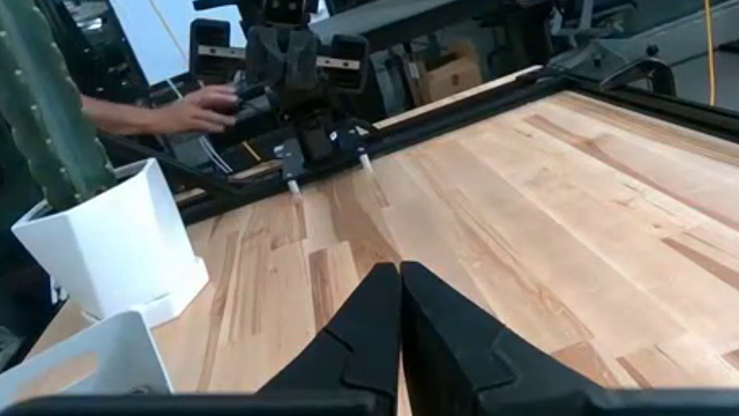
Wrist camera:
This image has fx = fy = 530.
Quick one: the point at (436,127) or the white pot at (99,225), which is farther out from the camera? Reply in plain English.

Probably the point at (436,127).

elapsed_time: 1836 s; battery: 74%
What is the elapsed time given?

The elapsed time is 1836 s.

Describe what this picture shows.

A wooden tabletop with a potted cactus on the left, a person's hand near black mechanical equipment at the far edge, and dark gripper fingers in the foreground.

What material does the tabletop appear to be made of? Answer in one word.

Wood

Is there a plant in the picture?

Yes, a cactus.

